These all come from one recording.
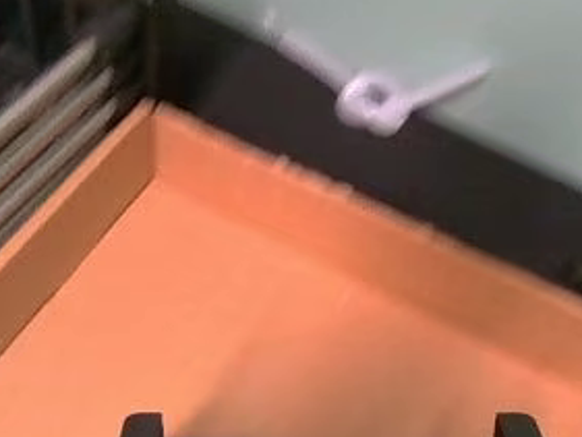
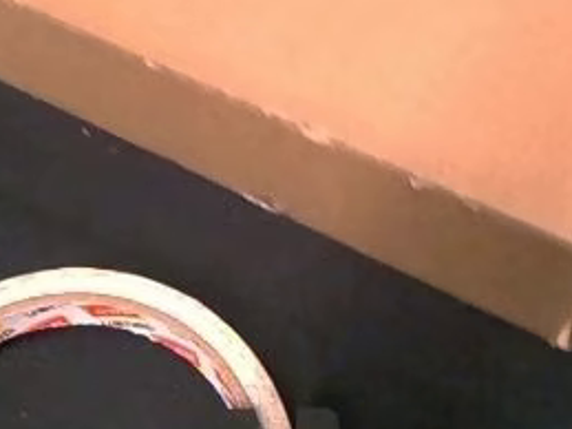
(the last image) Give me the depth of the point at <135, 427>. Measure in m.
It's roughly 0.189 m from the lens.
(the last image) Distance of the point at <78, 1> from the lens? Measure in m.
Depth: 0.257 m.
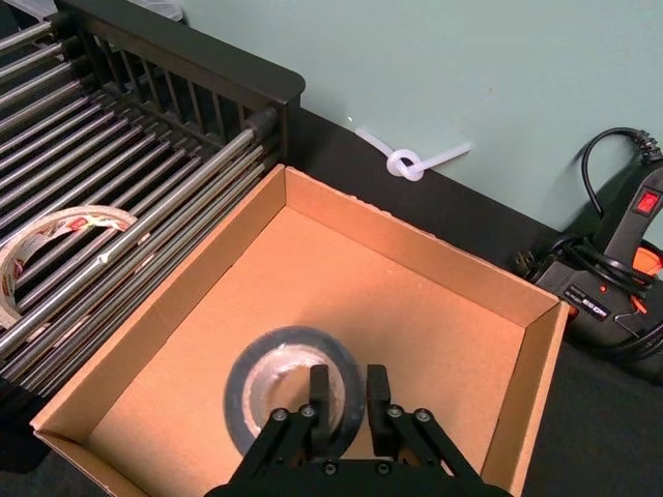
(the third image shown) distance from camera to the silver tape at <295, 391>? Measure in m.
About 0.229 m.
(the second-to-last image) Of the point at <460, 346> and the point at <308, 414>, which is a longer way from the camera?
The point at <460, 346>, it's more distant.
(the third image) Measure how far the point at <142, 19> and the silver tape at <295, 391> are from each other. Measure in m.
They're about 0.276 m apart.
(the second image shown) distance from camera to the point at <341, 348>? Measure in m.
The camera is 0.202 m from the point at <341, 348>.
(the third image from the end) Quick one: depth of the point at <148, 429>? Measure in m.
I'd estimate 0.175 m.
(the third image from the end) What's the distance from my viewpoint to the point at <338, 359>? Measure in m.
Its depth is about 0.288 m.
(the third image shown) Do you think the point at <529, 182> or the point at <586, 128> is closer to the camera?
I'd say the point at <586, 128>.
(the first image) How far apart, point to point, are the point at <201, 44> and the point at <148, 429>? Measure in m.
I get 0.249 m.
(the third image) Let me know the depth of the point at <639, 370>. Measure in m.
Looks like 0.242 m.
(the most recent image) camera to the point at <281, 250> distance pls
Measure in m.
It's 0.286 m away.
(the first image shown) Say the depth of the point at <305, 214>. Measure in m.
It's 0.299 m away.
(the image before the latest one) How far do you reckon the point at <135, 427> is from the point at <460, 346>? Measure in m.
My estimate is 0.076 m.
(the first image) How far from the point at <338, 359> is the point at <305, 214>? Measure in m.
Approximately 0.053 m.
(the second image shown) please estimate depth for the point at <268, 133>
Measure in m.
0.197 m or so.
